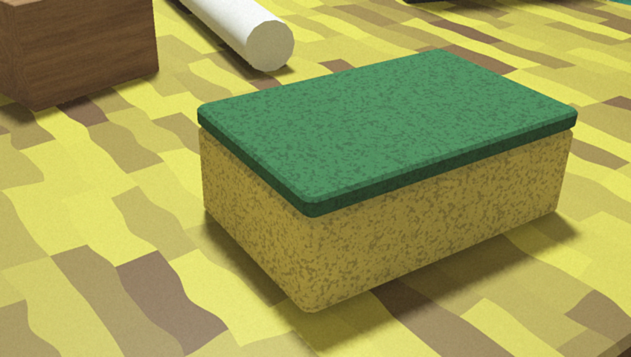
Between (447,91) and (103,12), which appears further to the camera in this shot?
(103,12)

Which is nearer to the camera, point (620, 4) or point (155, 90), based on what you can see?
point (155, 90)

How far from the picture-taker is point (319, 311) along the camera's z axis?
0.623 feet

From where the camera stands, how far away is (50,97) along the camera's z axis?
295mm

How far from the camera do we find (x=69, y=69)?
29.7 cm

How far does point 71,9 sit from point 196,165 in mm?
90

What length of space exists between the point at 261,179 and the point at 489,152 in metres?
0.064

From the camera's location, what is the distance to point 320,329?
0.184 meters

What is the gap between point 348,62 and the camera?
348 millimetres

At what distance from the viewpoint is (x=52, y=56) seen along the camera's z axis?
289 mm

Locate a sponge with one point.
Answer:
(379,169)

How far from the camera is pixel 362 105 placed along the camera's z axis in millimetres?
215

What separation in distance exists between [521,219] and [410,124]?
5.0 cm

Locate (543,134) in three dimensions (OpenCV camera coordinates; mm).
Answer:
(67, -13, 209)

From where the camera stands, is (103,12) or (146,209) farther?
(103,12)

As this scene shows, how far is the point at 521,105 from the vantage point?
0.713 ft

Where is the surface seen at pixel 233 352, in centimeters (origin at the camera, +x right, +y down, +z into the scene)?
(-2.0, 4.3, 17.6)

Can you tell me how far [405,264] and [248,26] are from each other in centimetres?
16.4
